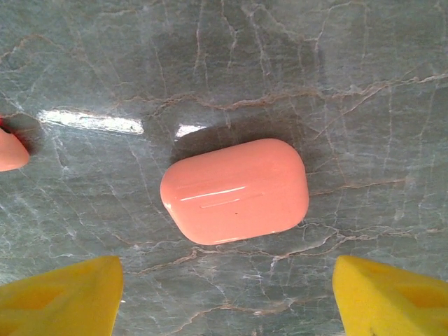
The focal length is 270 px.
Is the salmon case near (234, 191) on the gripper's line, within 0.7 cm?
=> no
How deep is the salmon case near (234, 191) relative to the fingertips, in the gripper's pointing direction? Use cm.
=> Still 2.2 cm.
